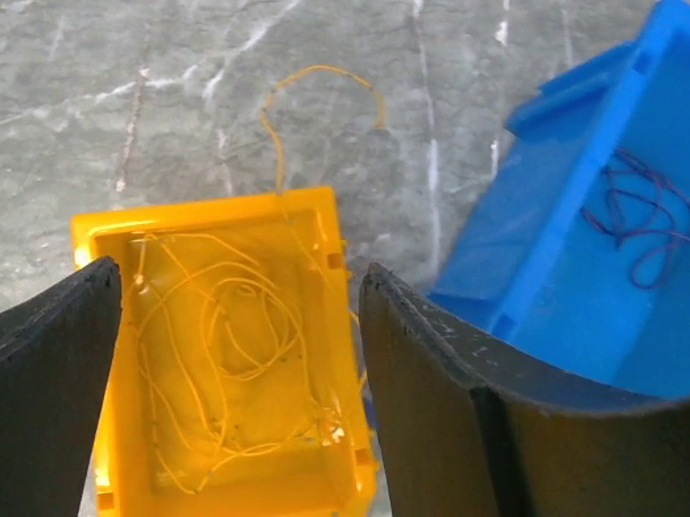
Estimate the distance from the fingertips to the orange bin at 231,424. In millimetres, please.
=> 204 millimetres
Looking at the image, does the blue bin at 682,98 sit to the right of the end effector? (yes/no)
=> yes
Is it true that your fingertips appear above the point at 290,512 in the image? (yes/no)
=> yes
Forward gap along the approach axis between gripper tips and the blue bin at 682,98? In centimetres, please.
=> 14.8 centimetres
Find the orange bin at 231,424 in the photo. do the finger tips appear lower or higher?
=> higher
